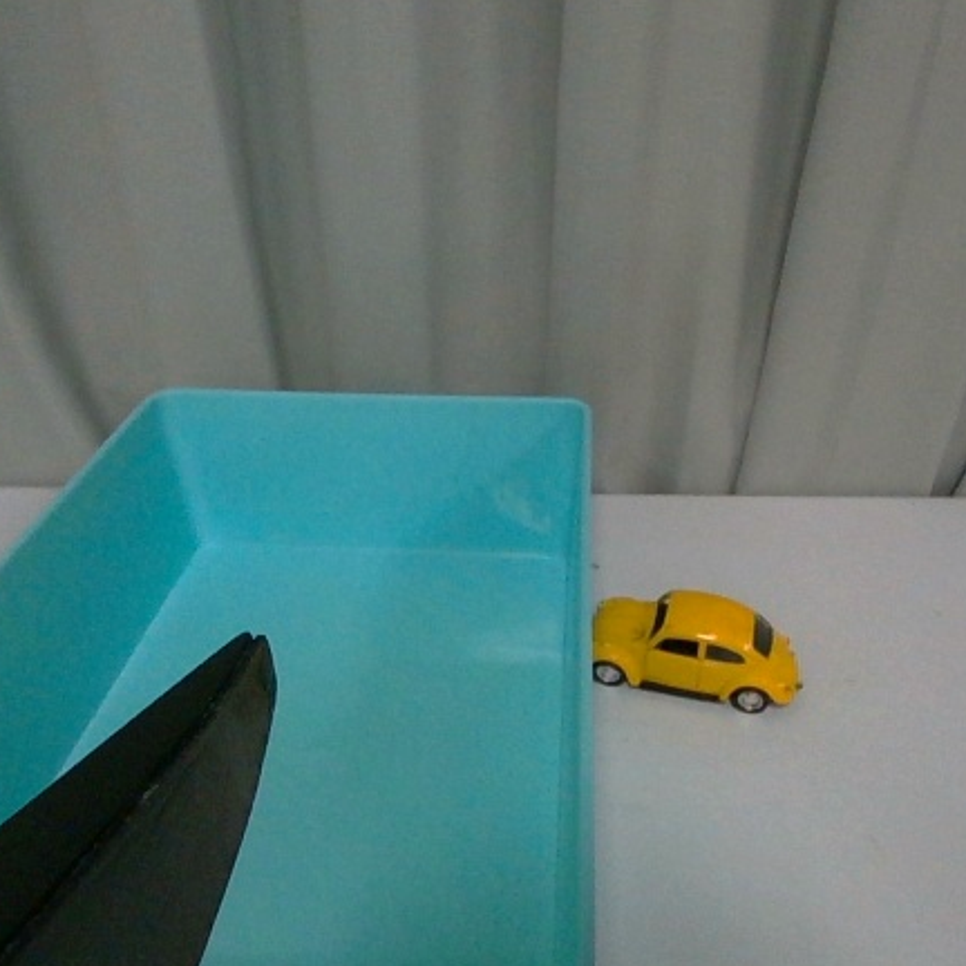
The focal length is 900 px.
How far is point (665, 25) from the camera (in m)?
0.425
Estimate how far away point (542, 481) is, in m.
0.498
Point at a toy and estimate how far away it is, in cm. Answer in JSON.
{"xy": [689, 642], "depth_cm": 42.0}
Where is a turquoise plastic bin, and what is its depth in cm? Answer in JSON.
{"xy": [396, 540], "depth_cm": 52.5}
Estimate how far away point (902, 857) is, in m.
0.367
